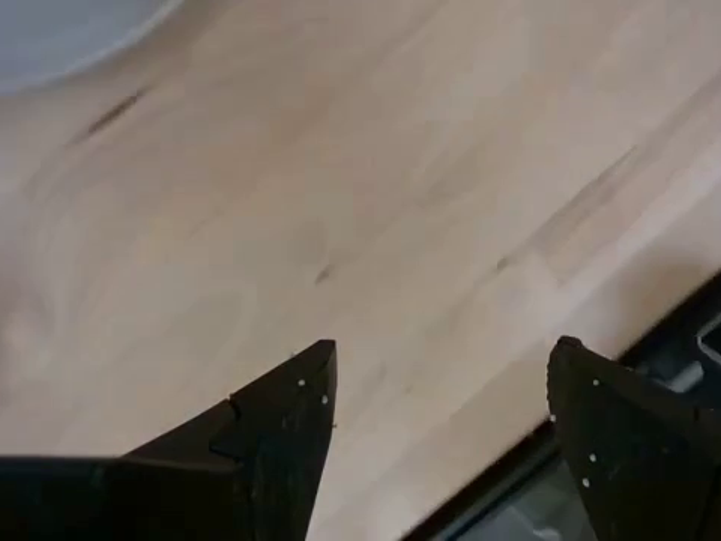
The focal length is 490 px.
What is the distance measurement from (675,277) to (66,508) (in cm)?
26.5

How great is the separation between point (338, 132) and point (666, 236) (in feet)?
0.533

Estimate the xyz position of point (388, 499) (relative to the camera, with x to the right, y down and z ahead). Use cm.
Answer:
(1.4, 11.7, 24.7)

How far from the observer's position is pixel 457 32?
0.169 metres

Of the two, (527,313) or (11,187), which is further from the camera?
(527,313)

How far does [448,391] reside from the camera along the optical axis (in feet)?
0.750

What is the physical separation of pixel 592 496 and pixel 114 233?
0.161m

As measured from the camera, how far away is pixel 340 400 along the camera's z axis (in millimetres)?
217

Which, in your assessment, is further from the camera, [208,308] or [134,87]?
[208,308]

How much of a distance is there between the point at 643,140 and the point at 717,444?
175mm

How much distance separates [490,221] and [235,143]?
10.4 centimetres

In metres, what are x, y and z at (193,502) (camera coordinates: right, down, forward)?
(-0.018, 0.025, 0.053)

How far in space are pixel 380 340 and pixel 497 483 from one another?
11.6 centimetres

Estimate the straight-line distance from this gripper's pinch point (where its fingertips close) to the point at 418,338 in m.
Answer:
0.106

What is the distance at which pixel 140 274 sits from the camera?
17.7cm

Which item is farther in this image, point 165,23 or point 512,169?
point 512,169

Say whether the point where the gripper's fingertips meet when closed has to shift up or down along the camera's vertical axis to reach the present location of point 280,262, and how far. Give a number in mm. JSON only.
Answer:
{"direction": "up", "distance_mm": 23}

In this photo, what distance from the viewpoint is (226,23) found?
154 mm

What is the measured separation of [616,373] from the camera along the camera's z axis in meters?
0.084

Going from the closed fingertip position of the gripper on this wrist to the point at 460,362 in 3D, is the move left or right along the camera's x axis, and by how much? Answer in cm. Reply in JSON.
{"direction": "right", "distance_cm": 3.2}

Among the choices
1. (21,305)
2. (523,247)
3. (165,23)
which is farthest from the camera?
(523,247)

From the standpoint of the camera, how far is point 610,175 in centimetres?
20.3

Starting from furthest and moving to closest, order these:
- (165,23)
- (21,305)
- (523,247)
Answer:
1. (523,247)
2. (21,305)
3. (165,23)

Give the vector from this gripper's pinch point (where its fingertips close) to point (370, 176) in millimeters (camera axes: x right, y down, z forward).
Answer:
(-11, -55, 73)

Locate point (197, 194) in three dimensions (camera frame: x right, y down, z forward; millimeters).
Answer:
(-56, -26, 171)

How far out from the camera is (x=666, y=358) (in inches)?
9.46

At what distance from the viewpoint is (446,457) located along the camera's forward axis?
245mm
